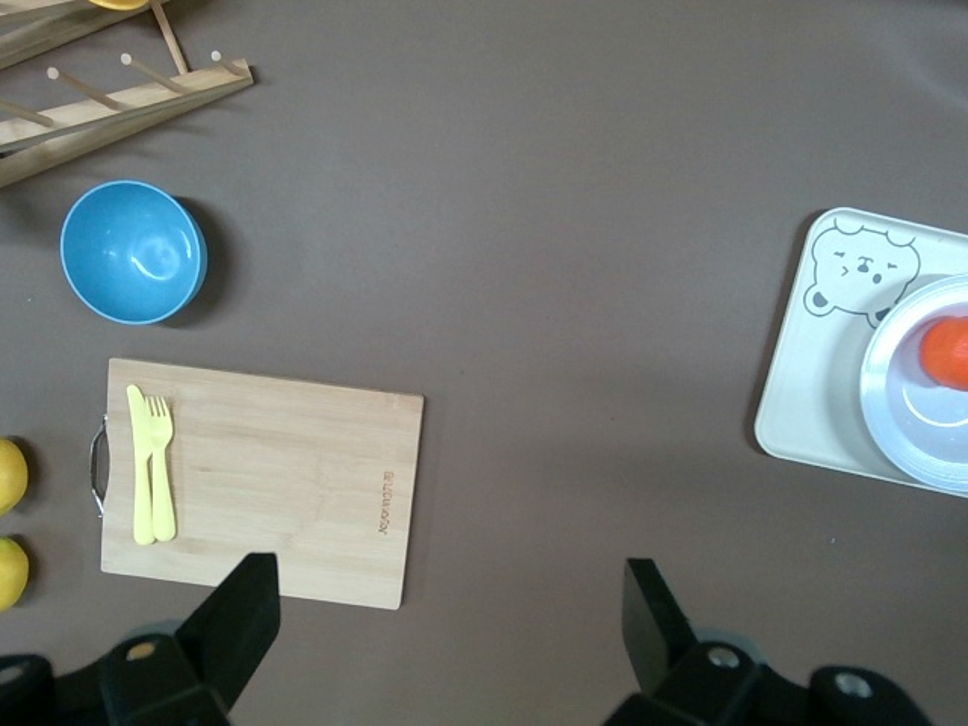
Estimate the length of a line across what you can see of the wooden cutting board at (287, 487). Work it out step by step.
True size ≈ 32.3 cm
Edges: (110, 466), (410, 503)
Size in the image = √((410 - 110)² + (503 - 466)²) = 302 px
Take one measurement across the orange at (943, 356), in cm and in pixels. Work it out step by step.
True size ≈ 6.5 cm
Edges: (943, 319), (943, 384)
Size in the image = 384 - 319 = 65 px
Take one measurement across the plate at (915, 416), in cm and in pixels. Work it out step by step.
True size ≈ 19.4 cm
Edges: (914, 294), (914, 477)
Size in the image = 477 - 294 = 183 px
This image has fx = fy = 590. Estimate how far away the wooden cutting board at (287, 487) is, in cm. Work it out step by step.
Depth = focal length × true size / size in the image = 590 × 32.3 / 302 = 63.1 cm
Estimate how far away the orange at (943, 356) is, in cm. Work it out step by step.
Depth = focal length × true size / size in the image = 590 × 6.5 / 65 = 59.0 cm
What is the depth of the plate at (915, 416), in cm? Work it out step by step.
Depth = focal length × true size / size in the image = 590 × 19.4 / 183 = 62.5 cm
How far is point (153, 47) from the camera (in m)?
0.58
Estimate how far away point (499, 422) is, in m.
0.63
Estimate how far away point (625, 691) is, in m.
0.67
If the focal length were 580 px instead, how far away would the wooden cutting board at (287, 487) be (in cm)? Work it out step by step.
Depth = focal length × true size / size in the image = 580 × 32.3 / 302 = 62.0 cm
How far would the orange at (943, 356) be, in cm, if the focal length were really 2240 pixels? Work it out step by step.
Depth = focal length × true size / size in the image = 2240 × 6.5 / 65 = 224.0 cm
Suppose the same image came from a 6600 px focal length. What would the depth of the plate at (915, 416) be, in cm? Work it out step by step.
Depth = focal length × true size / size in the image = 6600 × 19.4 / 183 = 699.7 cm
